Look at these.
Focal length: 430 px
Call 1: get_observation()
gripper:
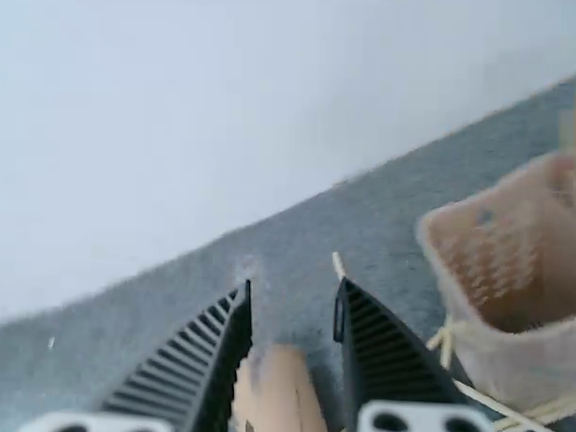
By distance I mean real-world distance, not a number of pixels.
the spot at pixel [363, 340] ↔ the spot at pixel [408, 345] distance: 0.01 m.
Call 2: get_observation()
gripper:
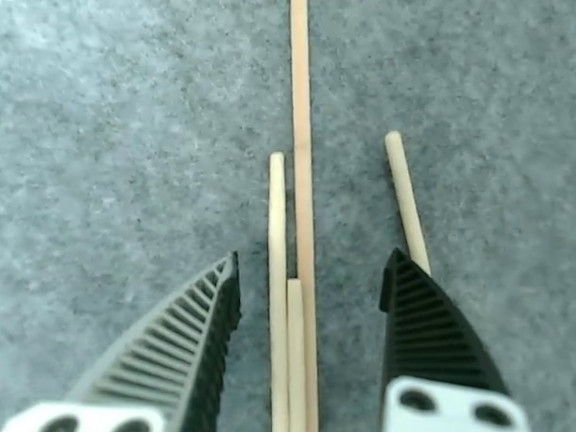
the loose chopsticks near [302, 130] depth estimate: 0.14 m.
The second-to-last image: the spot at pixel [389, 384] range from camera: 0.09 m.
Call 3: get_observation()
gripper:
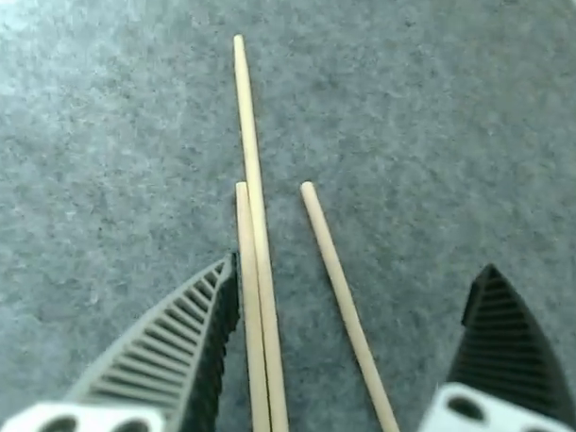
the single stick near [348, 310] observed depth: 0.16 m.
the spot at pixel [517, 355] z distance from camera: 0.09 m.
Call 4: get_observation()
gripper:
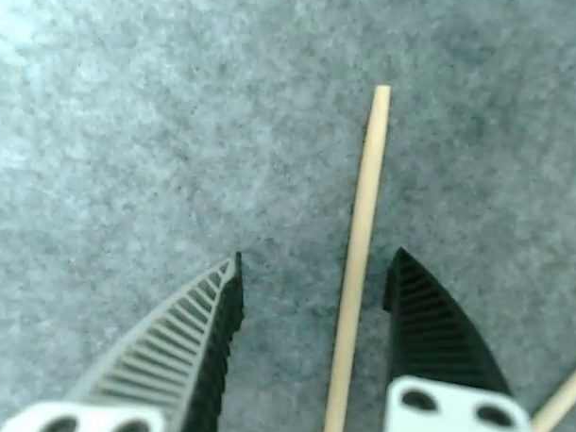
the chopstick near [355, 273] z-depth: 0.13 m.
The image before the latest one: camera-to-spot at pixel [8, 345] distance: 0.12 m.
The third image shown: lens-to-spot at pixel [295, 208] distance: 0.17 m.
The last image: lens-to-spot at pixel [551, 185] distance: 0.13 m.
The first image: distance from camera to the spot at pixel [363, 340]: 0.10 m.
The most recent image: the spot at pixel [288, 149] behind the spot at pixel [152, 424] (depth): 0.05 m.
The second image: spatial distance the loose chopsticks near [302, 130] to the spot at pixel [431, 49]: 0.06 m.
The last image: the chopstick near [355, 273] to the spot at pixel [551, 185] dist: 0.06 m.
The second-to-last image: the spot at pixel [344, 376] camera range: 0.16 m.
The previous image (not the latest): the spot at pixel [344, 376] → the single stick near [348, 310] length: 0.02 m.
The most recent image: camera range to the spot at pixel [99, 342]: 0.13 m.
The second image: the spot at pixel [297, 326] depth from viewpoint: 0.14 m.
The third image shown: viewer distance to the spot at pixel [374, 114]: 0.19 m.
